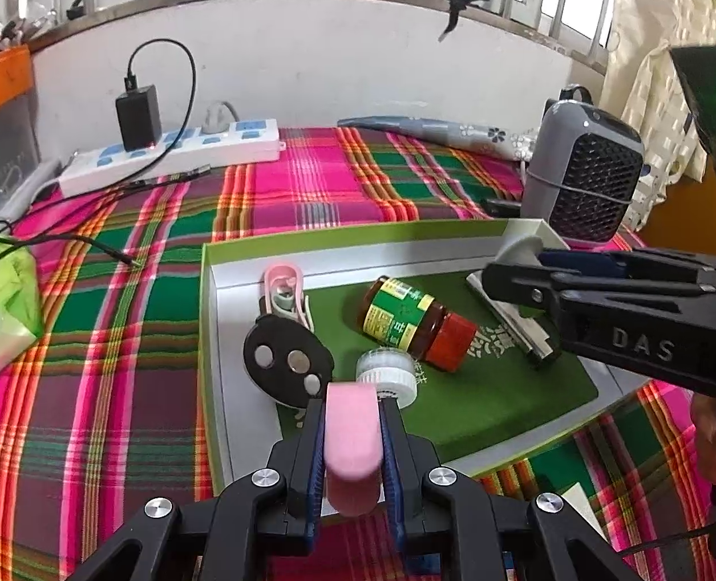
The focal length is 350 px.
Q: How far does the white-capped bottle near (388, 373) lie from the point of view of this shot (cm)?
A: 14.3 centimetres
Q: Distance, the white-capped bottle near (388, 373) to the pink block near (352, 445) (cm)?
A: 4.5 centimetres
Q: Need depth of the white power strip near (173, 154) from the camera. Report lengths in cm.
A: 29.9 centimetres
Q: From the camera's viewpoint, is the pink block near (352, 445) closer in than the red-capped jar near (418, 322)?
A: Yes
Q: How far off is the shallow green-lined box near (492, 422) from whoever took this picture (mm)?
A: 159 millimetres
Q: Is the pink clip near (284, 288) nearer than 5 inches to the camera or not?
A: No
